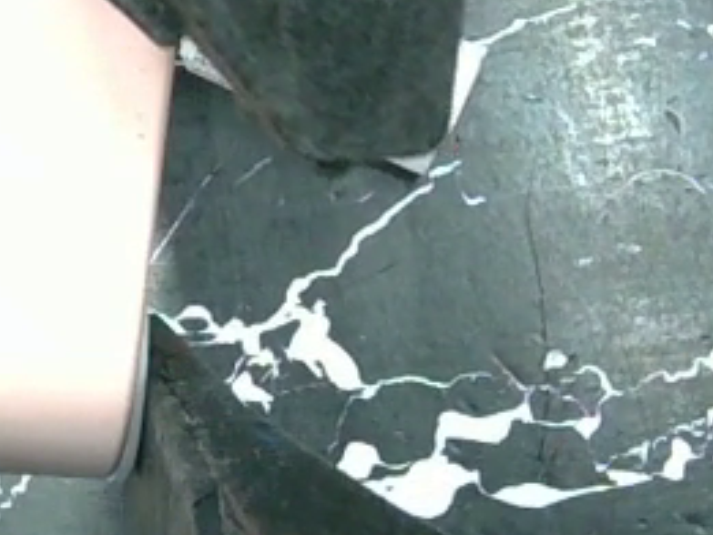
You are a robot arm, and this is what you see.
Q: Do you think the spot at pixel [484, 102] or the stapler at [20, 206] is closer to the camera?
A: The stapler at [20, 206].
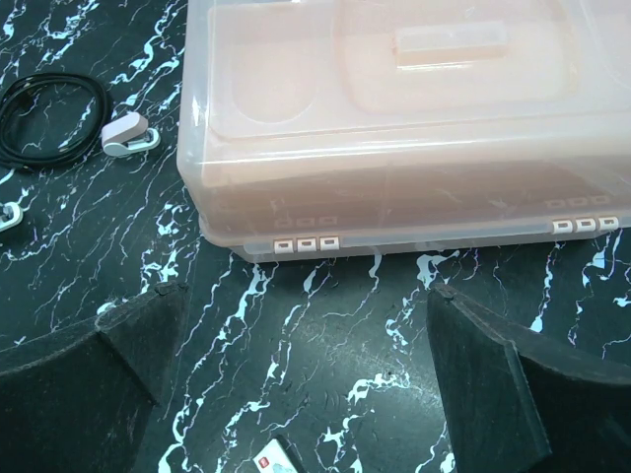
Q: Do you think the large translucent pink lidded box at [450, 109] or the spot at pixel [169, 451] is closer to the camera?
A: The large translucent pink lidded box at [450, 109].
